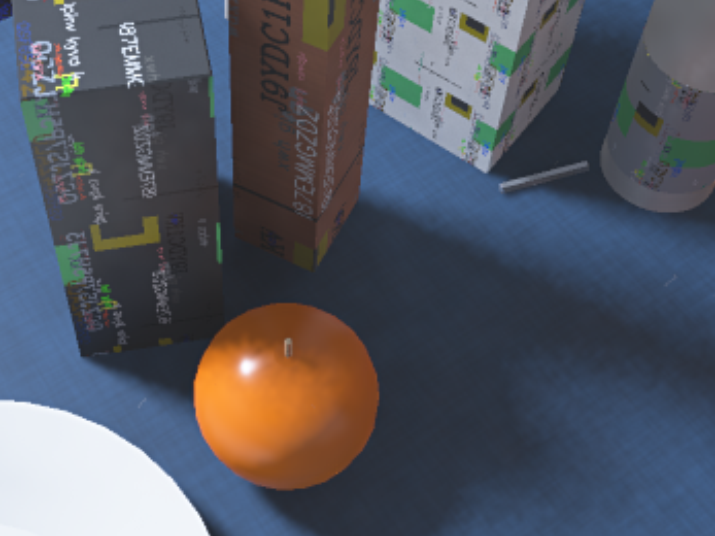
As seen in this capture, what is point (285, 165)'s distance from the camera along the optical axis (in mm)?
511

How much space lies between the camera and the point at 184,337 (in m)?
0.541

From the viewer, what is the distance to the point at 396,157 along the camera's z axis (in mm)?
604

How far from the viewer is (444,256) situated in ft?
1.890

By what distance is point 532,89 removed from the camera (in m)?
0.588

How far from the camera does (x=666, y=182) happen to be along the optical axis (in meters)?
0.577

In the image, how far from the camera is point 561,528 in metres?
0.513

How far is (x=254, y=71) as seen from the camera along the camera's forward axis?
0.471 metres

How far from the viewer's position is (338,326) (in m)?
0.490

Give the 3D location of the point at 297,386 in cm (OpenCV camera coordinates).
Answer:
(-2.2, 4.2, 46.7)
